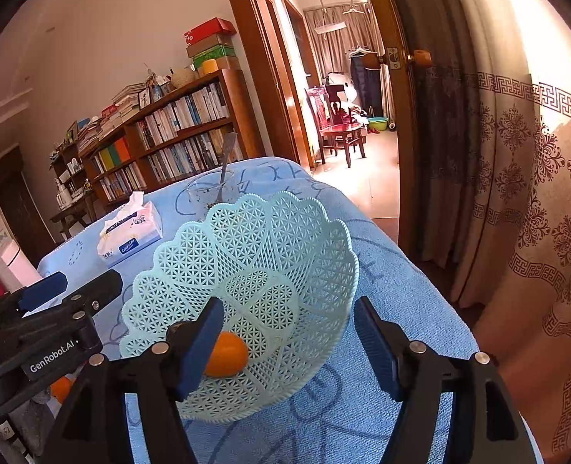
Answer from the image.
What's the distance from my viewpoint to pixel (99,145)?
A. 2.1 meters
B. 5.2 meters
C. 1.3 meters
D. 3.3 meters
C
What's the distance from my viewpoint to pixel (390,155)?
A. 3.9 meters
B. 2.6 meters
B
What's the distance from my viewpoint to pixel (148,140)?
A. 1.3 meters
B. 0.4 meters
C. 0.7 meters
D. 2.4 meters
A
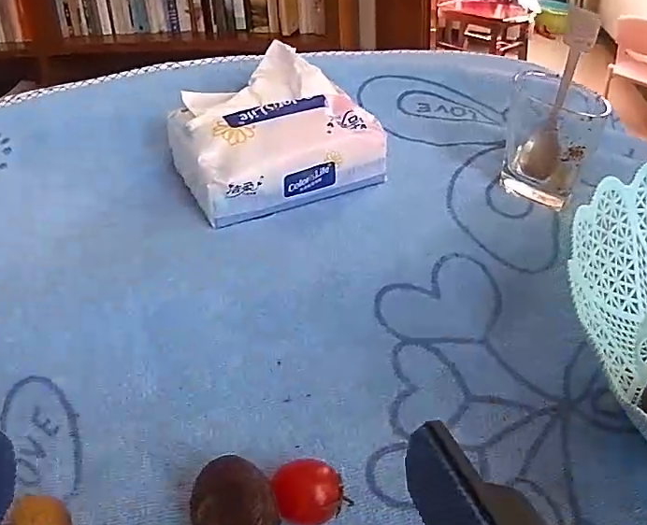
What's the distance from my viewpoint to pixel (490,49)?
A. 2.6 meters
B. 4.8 meters
C. 8.9 meters
A
What's the distance from my viewpoint to pixel (604,491)?
A. 0.4 meters
B. 0.2 meters
B
What's the distance from my viewpoint to pixel (335,0)?
A. 0.6 meters
B. 0.3 meters
C. 0.1 meters
D. 1.1 meters
D
